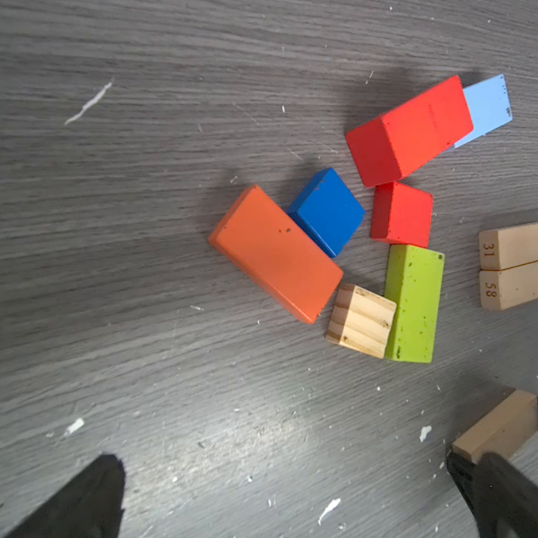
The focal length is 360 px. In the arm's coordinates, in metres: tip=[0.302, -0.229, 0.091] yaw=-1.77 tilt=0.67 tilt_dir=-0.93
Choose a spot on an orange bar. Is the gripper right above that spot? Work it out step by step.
Orange bar: pixel (276, 254)
Spot straight below the gripper: (208, 392)
Offset right in the image ~ 0.026 m
Offset up in the image ~ 0.058 m
Image right, in the arm's axes = (cos(yaw), sin(yaw)) = (cos(-1.77), sin(-1.77)) = (-0.198, -0.980)
Image up, in the arm's axes = (-sin(yaw), cos(yaw)) = (0.980, -0.198)
Move = offset right * image right + offset up * image up = 0.026 * (-0.198, -0.980) + 0.058 * (0.980, -0.198) = (0.052, -0.037) m
Goal = tip + move = (0.302, -0.229) + (0.052, -0.037) = (0.354, -0.266) m
Length of the move = sqrt(0.052**2 + (-0.037)**2) = 0.064 m
Lined up (within 0.02 m)? 0.064 >= 0.02, so no
